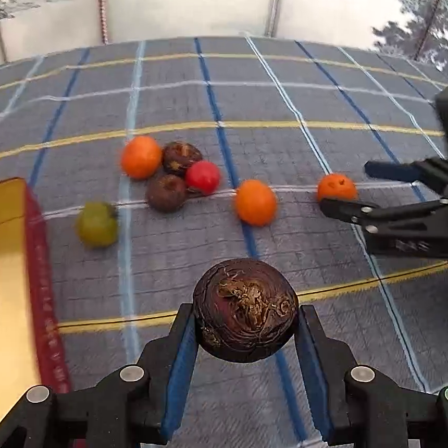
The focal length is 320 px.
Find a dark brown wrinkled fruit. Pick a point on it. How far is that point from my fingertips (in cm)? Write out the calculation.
Where the fingertips would meet: pixel (244, 312), depth ~ 13.1 cm
Dark brown wrinkled fruit: pixel (246, 308), depth ~ 10.7 cm
Ahead = object depth - fingertip depth = 10.7 - 13.1 = -2.4 cm
Right of the fingertips ~ 0.1 cm
Down from the fingertips ~ -0.8 cm
Distance = sqrt(ahead**2 + right**2 + down**2) = sqrt((-2.4)**2 + 0.1**2 + (-0.8)**2) = 2.5 cm
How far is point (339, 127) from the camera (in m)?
0.385
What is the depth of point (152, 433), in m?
0.062
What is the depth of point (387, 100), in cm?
46.6
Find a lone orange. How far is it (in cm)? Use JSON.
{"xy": [254, 202], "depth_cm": 25.2}
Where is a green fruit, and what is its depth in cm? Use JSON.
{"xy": [96, 224], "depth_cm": 22.1}
